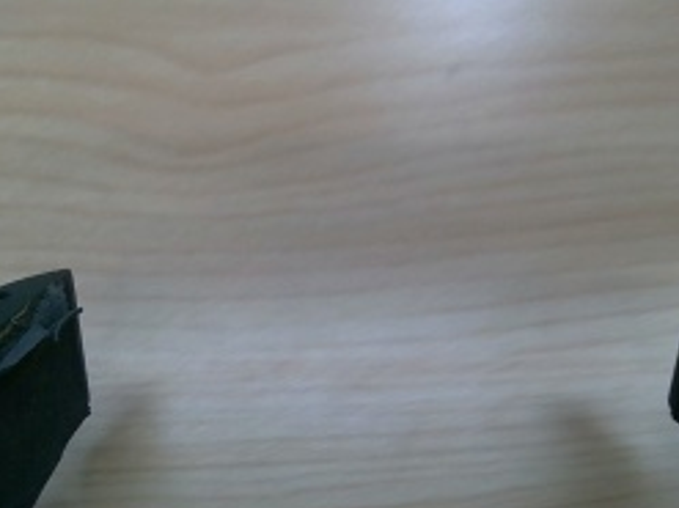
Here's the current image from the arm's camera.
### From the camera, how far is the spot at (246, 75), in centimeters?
15.0

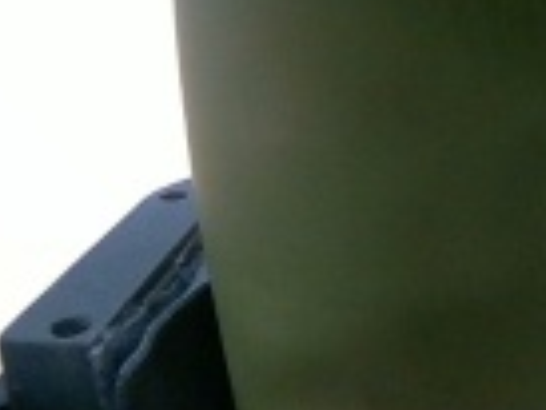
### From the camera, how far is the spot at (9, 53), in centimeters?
34.8

